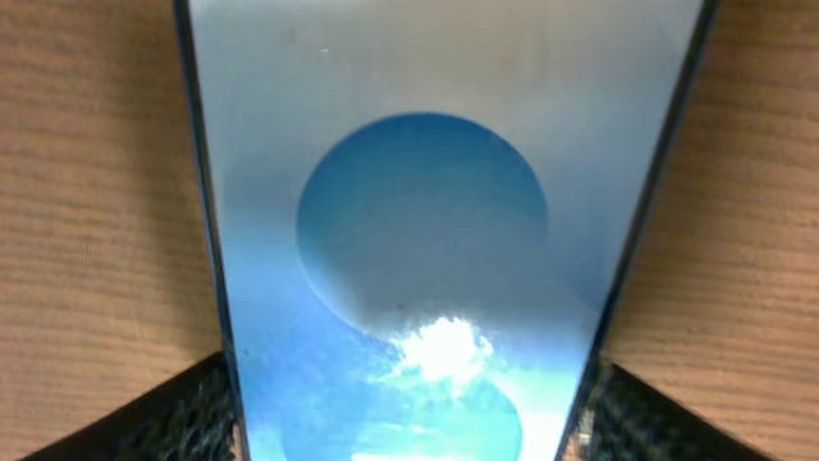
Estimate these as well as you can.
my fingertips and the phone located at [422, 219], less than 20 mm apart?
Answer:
no
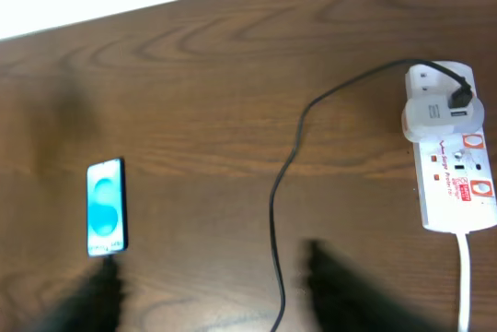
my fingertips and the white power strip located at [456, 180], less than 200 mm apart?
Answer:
no
